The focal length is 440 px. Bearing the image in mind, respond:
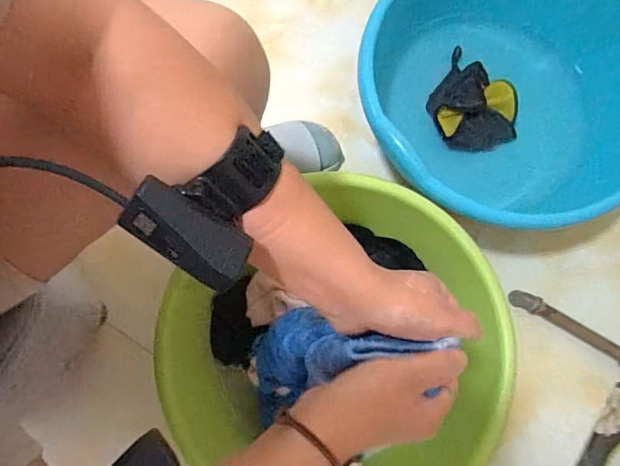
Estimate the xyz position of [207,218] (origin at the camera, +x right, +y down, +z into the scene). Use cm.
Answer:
(-5.7, -0.8, 24.3)

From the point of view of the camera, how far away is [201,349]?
0.64m

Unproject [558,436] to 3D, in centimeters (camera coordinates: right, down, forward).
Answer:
(40.9, 33.6, 74.7)

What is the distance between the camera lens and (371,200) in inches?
24.88

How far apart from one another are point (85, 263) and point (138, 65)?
1.844ft

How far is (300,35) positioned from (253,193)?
658 mm

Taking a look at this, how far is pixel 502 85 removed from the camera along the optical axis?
31.14 inches

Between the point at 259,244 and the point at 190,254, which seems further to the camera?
the point at 259,244

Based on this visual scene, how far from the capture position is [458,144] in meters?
0.77

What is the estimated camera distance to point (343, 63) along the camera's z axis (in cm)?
80.3

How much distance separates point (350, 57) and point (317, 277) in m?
0.62

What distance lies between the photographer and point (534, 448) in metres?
0.76

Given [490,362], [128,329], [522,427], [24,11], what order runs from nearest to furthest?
[24,11]
[490,362]
[128,329]
[522,427]

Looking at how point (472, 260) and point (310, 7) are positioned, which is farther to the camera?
point (310, 7)

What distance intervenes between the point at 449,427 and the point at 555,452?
0.29 metres

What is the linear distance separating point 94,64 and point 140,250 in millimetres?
544

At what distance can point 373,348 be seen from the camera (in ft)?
1.01

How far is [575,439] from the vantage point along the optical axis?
72.7cm

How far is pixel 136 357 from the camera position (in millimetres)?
700

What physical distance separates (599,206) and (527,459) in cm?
43.9

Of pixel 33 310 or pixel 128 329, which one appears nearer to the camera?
pixel 33 310

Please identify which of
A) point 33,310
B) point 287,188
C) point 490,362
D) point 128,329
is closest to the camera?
point 287,188

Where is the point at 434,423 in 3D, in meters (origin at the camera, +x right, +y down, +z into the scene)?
(0.079, 0.122, 0.286)
